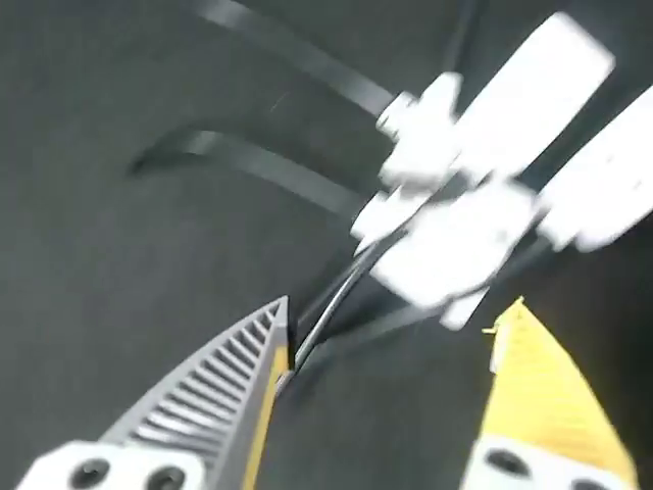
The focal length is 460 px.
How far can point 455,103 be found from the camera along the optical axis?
0.618ft

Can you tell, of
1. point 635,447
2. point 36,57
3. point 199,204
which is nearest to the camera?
point 635,447

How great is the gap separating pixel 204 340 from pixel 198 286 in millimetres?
25

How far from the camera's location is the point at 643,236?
17.2cm

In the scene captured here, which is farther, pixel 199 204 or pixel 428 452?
pixel 199 204

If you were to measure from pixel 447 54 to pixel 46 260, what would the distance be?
0.21 m

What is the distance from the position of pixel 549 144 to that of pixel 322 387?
132 millimetres

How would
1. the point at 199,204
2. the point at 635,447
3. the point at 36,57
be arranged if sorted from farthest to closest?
1. the point at 36,57
2. the point at 199,204
3. the point at 635,447

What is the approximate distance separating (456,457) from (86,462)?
5.97 inches

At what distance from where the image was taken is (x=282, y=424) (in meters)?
0.20

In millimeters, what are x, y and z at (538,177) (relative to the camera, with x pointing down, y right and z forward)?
(-24, 86, 180)

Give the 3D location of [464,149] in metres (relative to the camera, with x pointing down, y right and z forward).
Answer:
(-0.034, 0.057, 0.177)

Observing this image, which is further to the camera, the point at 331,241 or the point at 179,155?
the point at 179,155

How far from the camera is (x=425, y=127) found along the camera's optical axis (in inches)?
7.34

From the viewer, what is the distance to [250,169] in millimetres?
211

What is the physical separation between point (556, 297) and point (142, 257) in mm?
180

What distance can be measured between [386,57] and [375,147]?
39 millimetres

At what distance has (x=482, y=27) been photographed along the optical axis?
18.9 cm

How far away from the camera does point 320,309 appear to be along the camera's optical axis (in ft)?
0.65

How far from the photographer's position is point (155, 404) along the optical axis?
8.8 cm

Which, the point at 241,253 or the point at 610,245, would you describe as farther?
the point at 241,253

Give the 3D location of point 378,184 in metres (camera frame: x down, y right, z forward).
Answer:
(-0.023, 0.027, 0.196)

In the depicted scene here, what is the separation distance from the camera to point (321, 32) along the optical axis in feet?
0.68
